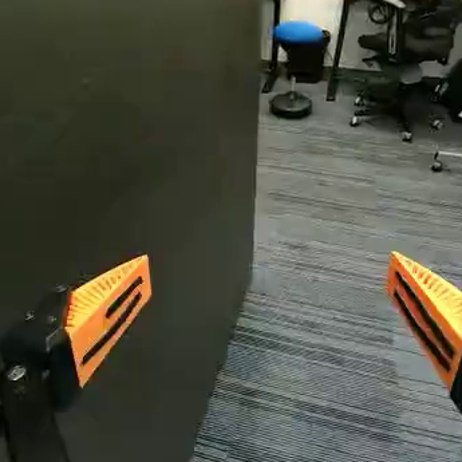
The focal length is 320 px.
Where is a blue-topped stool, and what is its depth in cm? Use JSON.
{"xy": [304, 42], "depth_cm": 201.9}
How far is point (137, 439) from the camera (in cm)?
43.8
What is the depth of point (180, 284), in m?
0.487
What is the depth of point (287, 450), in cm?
81.6
